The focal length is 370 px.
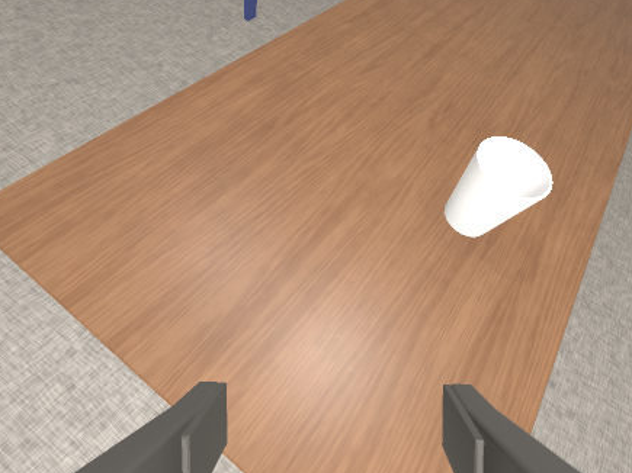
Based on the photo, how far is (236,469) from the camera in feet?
3.437

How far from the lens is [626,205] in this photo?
1892mm

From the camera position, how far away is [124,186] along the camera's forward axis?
38.4 centimetres

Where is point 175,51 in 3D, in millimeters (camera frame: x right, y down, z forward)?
(-687, -906, 1832)

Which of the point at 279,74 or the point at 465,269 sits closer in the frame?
the point at 465,269

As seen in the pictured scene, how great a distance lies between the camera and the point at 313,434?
0.303 metres

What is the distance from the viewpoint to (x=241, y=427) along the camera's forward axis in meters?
0.297

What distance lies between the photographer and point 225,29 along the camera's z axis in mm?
1987

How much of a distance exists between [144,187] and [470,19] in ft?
2.180

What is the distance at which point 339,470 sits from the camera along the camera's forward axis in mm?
293

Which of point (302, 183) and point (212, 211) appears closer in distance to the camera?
point (212, 211)

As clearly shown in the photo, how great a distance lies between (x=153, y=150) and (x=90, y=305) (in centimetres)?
17.8

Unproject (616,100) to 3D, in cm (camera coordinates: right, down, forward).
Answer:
(54.5, -24.7, 64.5)

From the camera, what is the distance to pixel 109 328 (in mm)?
316

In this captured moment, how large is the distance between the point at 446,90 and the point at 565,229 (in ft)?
0.882

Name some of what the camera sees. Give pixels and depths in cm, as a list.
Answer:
- cup (488, 200): 36.5 cm

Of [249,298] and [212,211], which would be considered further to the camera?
[212,211]

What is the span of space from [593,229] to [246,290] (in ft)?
1.494
